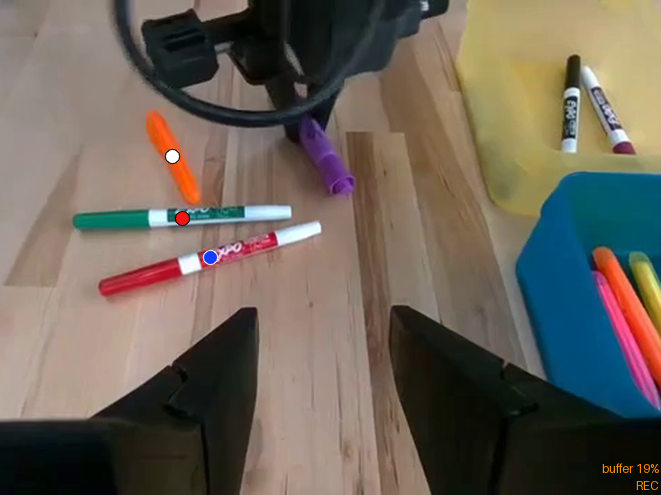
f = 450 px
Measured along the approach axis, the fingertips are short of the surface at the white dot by 21.8 centimetres.
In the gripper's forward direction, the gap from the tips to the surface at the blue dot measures 15.2 centimetres.
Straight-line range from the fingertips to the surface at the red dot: 19.4 centimetres.
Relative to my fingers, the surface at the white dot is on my left.
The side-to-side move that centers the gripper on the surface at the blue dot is 5.8 centimetres left.
